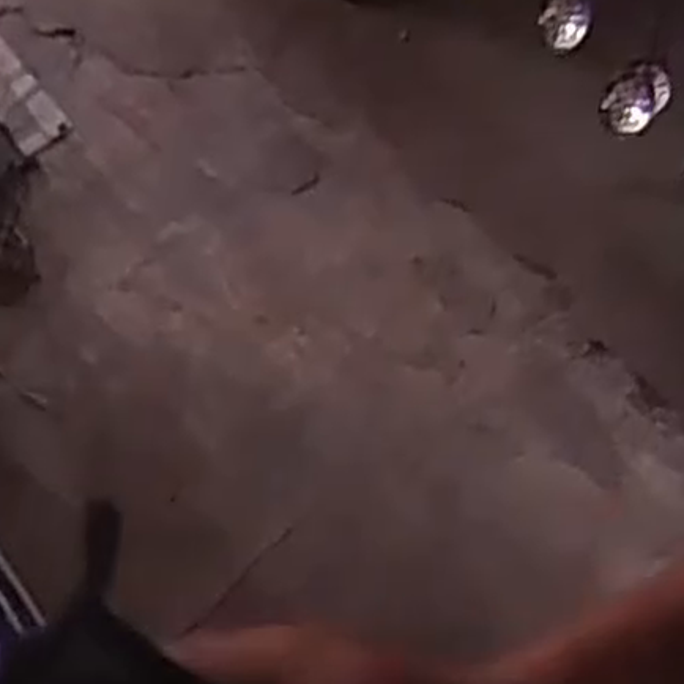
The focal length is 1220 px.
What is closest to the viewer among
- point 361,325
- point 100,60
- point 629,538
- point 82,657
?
point 82,657

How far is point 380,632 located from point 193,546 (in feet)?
0.839

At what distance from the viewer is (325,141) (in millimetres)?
1819

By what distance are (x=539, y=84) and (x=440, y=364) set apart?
0.447 meters

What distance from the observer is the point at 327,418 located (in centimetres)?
157.9

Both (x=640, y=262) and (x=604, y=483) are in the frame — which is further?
(x=640, y=262)

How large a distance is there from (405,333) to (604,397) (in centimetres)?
28.2

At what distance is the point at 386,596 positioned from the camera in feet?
4.960

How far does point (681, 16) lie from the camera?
1.627m

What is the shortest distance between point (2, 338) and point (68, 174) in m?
0.286

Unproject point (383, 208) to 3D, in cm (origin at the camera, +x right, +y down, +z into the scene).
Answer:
(6.1, -18.7, 175.3)

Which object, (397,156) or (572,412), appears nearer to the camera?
(572,412)

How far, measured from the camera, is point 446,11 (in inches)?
72.28

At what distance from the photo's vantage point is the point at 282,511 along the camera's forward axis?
1503 mm

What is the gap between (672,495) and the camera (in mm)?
1466

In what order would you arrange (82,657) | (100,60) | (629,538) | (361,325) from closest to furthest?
(82,657) < (629,538) < (361,325) < (100,60)

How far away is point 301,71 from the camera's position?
1.892 meters

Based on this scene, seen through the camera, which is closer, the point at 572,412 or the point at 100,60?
the point at 572,412

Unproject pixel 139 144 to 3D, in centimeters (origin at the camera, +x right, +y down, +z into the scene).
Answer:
(-29.7, -28.9, 187.0)

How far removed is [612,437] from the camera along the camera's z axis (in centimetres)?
149.6

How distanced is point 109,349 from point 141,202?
238mm

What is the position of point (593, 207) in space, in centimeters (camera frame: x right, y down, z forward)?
(35.6, -19.0, 172.9)

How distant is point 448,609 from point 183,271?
607mm
